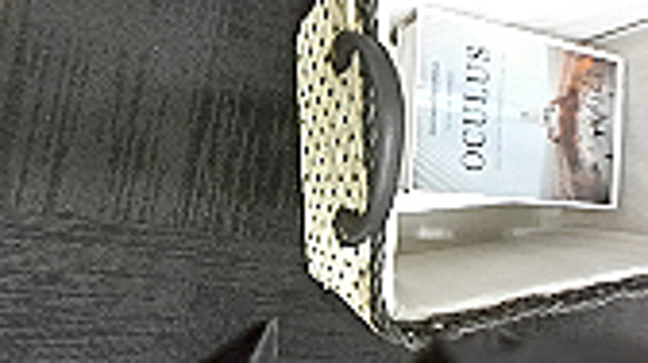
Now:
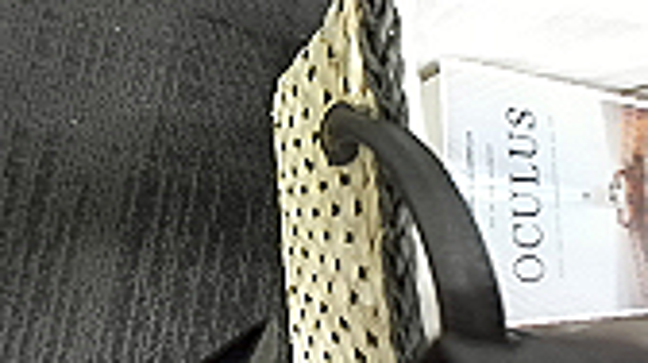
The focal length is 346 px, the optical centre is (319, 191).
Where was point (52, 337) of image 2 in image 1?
[146, 194]
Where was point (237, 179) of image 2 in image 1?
[268, 97]
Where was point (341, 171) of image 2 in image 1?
[342, 77]
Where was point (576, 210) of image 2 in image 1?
[514, 124]
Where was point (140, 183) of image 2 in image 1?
[202, 94]
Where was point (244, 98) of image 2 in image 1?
[275, 37]
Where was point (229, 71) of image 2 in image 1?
[265, 15]
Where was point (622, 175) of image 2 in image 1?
[558, 103]
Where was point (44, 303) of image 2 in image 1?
[140, 170]
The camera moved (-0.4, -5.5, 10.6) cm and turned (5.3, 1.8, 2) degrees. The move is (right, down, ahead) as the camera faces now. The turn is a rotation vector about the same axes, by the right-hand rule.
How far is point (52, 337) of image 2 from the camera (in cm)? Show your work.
Match in image 1: (146, 194)
Lens distortion: small
Without the rotation = (146, 194) rotated by (-5.3, -1.8, -2) degrees = (132, 233)
Parallax in y = 233 - 337 = -104 px
Pixels from centre = 233 - 191 = 42 px
Depth = (focal length · move down - pixels from centre · move ahead) / parallax = (346 · (-5.5) - 42 · 10.6) / (-104) = (-1903 - 445.2) / (-104) = -2348.2 / (-104) = 22.6 cm
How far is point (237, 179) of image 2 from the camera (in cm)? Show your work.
Match in image 1: (268, 97)
Lens distortion: small
Without the rotation = (268, 97) rotated by (-5.3, -1.8, -2) degrees = (255, 132)
Parallax in y = 132 - 179 = -47 px
Pixels from centre = 132 - 191 = -59 px
Depth = (focal length · move down - pixels from centre · move ahead) / parallax = (346 · (-5.5) - (-59) · 10.6) / (-47) = (-1903 - (-625.4)) / (-47) = -1277.6 / (-47) = 27.2 cm
